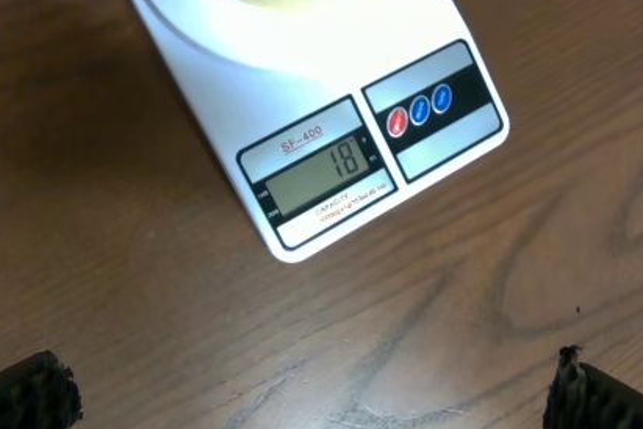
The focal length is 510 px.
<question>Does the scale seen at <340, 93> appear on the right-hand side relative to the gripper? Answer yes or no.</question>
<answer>yes</answer>
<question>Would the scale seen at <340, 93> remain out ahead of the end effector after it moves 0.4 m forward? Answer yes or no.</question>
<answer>no</answer>
